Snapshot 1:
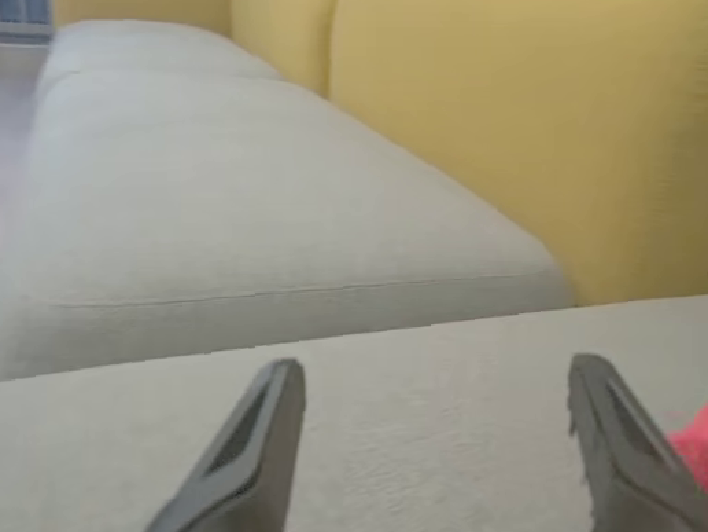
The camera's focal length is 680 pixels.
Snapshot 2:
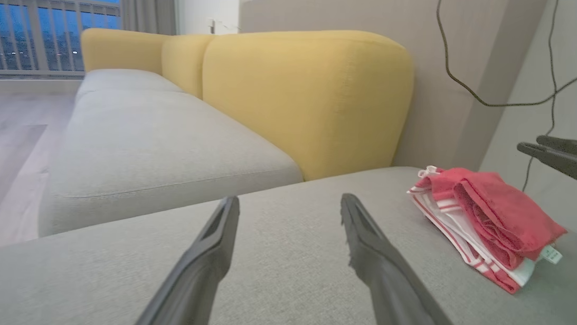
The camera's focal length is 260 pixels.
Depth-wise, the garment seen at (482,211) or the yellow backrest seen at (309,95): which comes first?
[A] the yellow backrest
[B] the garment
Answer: [B] the garment
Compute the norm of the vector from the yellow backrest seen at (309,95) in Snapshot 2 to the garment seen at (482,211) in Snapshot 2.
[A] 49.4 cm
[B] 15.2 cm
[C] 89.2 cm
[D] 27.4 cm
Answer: [A] 49.4 cm
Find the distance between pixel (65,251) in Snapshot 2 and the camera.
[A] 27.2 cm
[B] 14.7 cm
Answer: [A] 27.2 cm
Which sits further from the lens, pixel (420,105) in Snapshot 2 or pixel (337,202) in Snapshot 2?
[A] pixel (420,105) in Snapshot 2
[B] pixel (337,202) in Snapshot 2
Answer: [A] pixel (420,105) in Snapshot 2
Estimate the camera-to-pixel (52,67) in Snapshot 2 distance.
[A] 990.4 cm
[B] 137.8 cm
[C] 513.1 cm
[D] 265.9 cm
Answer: [D] 265.9 cm
